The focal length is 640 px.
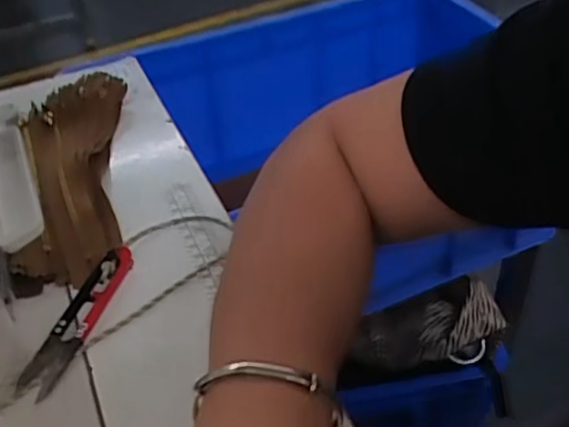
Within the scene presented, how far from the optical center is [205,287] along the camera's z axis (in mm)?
386

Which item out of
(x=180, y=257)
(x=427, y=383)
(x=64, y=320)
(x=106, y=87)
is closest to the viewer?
(x=64, y=320)

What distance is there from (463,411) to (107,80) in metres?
0.606

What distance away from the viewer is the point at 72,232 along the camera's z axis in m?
0.408

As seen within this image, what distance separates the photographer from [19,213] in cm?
34.4

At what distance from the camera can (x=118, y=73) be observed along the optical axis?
0.571m

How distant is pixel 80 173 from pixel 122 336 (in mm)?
137

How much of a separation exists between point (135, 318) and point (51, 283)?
0.212ft

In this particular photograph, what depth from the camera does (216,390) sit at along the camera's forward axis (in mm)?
259

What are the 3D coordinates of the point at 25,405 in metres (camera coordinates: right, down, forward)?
(-0.134, 0.099, 0.334)

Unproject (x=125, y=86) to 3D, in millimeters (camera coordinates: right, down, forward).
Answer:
(-130, -104, 528)

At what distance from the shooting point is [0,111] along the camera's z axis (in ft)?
1.805

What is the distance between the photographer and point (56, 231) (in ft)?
1.343

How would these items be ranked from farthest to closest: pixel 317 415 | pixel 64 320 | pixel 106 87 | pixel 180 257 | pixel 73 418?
pixel 106 87
pixel 180 257
pixel 64 320
pixel 73 418
pixel 317 415

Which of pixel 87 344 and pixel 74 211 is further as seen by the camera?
pixel 74 211

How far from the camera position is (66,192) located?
0.439 metres

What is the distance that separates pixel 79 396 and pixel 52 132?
9.24 inches

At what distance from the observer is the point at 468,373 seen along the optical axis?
80.7 centimetres

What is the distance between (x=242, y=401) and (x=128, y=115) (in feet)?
1.136

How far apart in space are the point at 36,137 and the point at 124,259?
0.158 metres

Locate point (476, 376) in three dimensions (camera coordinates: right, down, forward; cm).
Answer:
(24.3, 20.6, 80.8)

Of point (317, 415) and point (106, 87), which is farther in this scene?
point (106, 87)
